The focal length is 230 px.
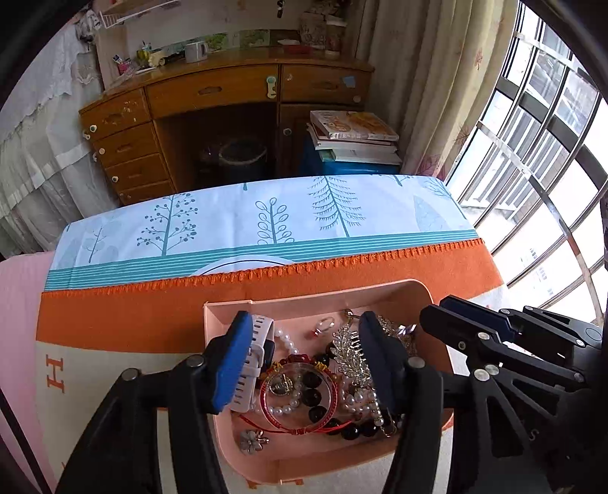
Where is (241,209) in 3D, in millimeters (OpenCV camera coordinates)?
(-73, -58, 269)

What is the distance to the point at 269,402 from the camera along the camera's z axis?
159 millimetres

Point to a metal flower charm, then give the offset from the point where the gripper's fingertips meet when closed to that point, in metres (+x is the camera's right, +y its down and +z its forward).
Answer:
[252, 442], offset (-0.037, 0.104, 0.002)

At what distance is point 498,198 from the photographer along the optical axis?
20.03 inches

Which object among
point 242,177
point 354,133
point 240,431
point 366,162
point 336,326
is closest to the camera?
point 240,431

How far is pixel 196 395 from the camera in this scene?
2.31 inches

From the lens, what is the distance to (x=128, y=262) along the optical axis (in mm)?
219

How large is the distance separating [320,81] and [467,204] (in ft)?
3.45

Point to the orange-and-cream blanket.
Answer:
(125, 323)

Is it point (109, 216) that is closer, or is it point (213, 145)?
point (109, 216)

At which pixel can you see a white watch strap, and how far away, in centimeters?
(256, 355), 13.1 centimeters

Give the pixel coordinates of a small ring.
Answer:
[324, 325]

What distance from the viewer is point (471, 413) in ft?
0.16

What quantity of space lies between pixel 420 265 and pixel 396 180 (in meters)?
0.15

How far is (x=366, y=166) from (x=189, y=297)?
62.6 centimetres

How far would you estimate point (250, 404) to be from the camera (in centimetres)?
12.7

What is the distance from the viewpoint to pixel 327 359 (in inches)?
6.80

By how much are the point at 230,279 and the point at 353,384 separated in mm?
146

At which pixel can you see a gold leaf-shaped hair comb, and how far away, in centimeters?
(347,352), 16.8 centimeters

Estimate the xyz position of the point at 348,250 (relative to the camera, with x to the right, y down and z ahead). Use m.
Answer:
(0.049, -0.008, 0.248)

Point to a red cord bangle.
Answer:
(300, 395)

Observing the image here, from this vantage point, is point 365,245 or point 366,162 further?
point 366,162

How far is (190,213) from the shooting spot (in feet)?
0.86
